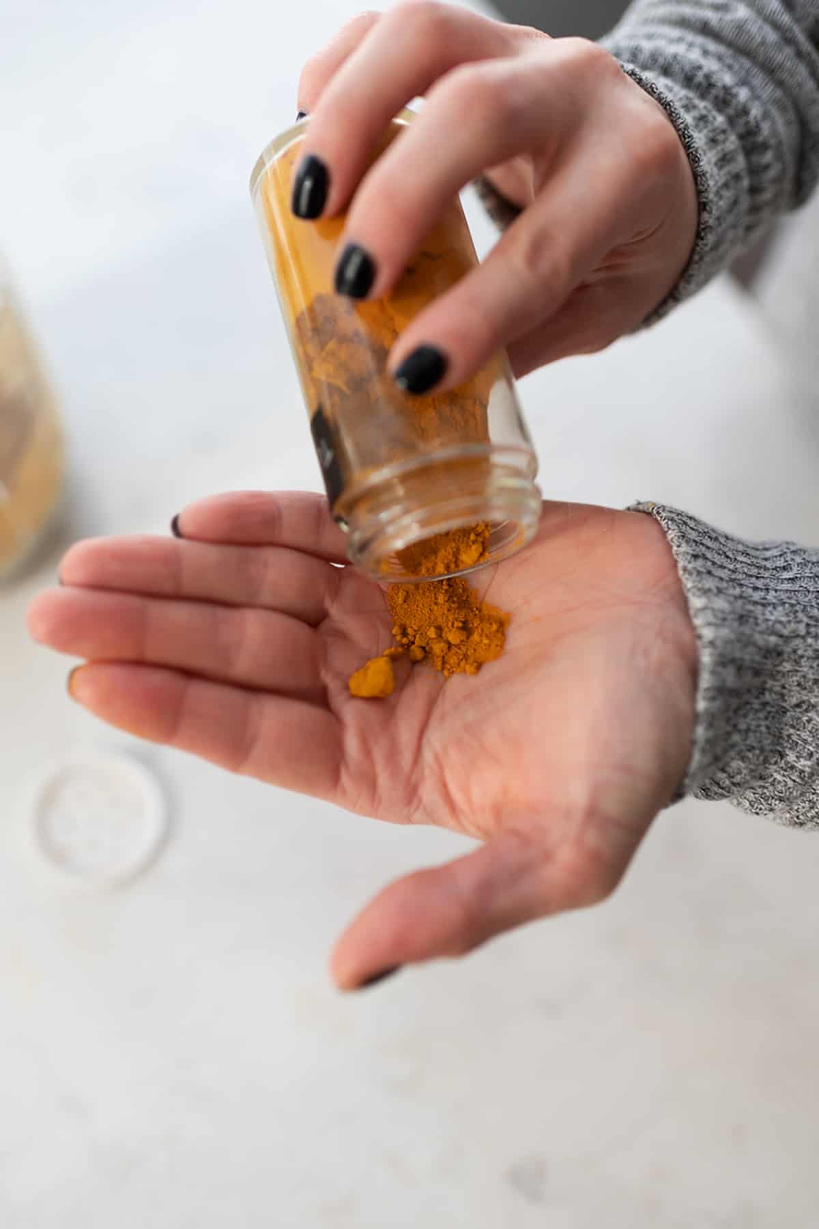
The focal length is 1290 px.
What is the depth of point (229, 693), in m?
0.311
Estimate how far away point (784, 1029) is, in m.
0.415
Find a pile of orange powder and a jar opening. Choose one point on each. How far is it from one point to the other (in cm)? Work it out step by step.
Pile of orange powder: pixel (437, 616), depth ~ 34.0 cm
Jar opening: pixel (443, 516), depth ~ 29.8 cm
Gap in the image plane ~ 2.3 cm
Depth gap = 34.0 - 29.8 = 4.2 cm
Total distance = sqrt(gap in the image plane**2 + depth gap**2) = sqrt(2.3**2 + 4.2**2) = 4.8 cm
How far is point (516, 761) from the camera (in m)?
0.305
